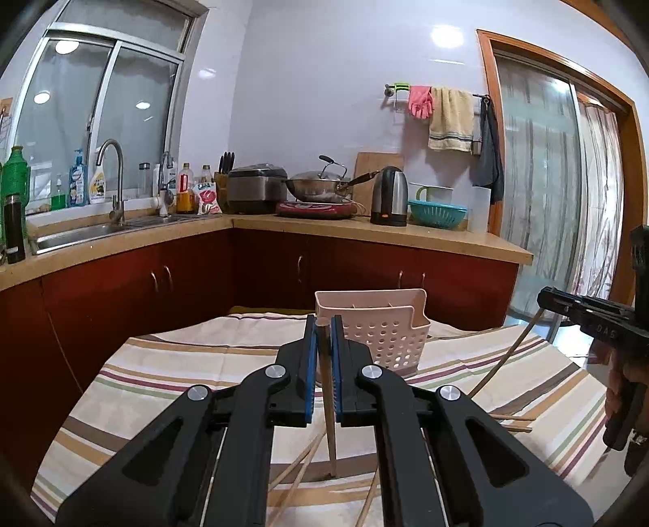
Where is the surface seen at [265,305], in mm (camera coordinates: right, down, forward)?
(-250, 182, 1024)

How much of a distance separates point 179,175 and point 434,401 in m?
1.39

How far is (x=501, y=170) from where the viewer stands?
0.94 meters

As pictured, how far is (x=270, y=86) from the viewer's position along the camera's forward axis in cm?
137.0

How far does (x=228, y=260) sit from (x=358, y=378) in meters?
1.01

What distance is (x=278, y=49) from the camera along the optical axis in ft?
4.17

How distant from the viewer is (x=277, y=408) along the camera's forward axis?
0.204ft

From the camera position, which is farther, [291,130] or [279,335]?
[291,130]

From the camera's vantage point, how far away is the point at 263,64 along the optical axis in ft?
4.40

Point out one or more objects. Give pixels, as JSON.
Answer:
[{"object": "chopstick", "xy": [329, 401]}]

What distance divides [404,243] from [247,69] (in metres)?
1.73

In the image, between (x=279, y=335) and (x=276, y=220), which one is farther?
(x=276, y=220)

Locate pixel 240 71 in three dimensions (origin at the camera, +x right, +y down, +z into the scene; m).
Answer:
(-0.643, -1.454, 1.412)

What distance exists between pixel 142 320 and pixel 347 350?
30.65 inches

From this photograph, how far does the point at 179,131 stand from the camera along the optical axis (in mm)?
1169

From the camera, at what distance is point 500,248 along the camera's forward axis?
25.41 inches

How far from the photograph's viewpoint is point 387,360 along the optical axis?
14.62 inches

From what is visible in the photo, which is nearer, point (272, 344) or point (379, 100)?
point (272, 344)
